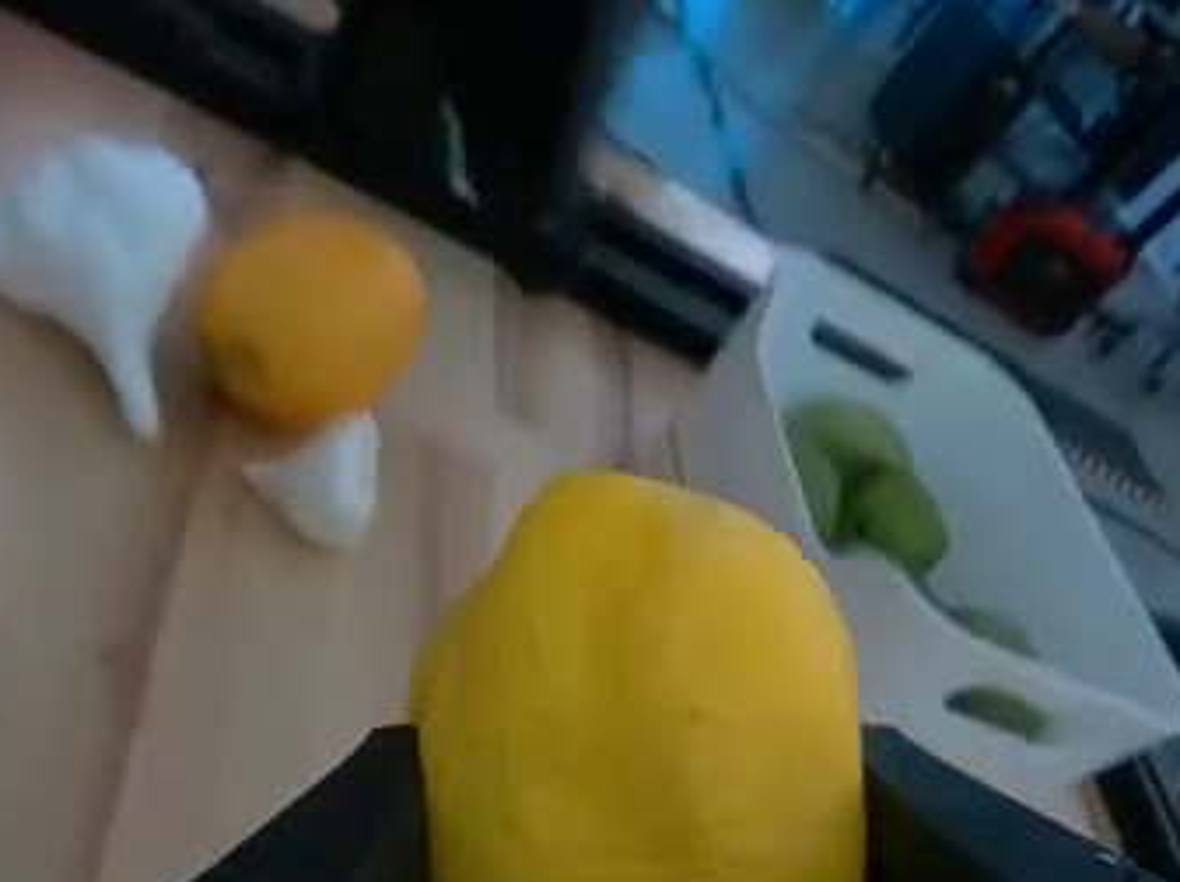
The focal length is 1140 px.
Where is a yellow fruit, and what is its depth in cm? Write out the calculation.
Location: (316, 295)
Endpoints: (228, 396), (386, 237)
Span in pixels = √((386 - 228)² + (396 - 237)²) = 224 px
True span ≈ 6.7 cm
Distance = focal length × true span / span in pixels = 1140 × 6.7 / 224 = 34.1 cm
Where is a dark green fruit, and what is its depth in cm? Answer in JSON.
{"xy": [992, 708], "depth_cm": 35.0}
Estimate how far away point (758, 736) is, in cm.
9.1
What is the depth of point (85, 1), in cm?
40.5
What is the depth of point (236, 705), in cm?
27.3
